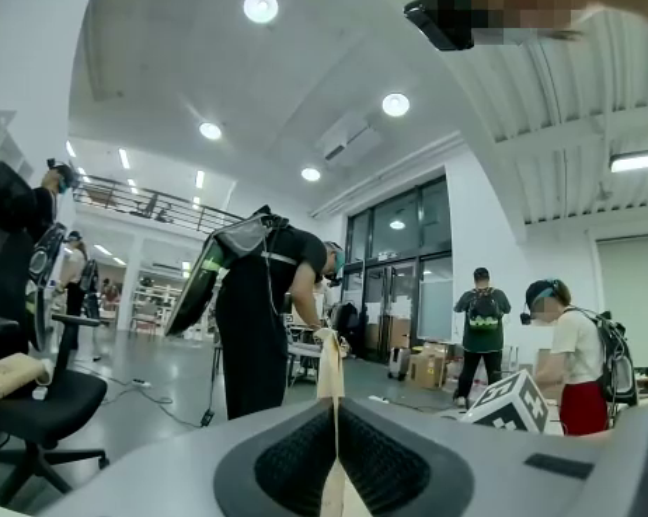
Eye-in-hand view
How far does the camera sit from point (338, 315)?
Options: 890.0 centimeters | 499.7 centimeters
499.7 centimeters
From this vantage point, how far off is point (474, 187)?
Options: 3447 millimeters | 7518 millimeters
3447 millimeters
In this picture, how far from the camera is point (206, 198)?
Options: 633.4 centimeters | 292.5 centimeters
633.4 centimeters
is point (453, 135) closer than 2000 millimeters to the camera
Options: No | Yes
No
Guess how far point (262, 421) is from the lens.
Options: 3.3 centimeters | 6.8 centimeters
6.8 centimeters
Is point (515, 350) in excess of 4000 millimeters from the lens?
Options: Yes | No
No
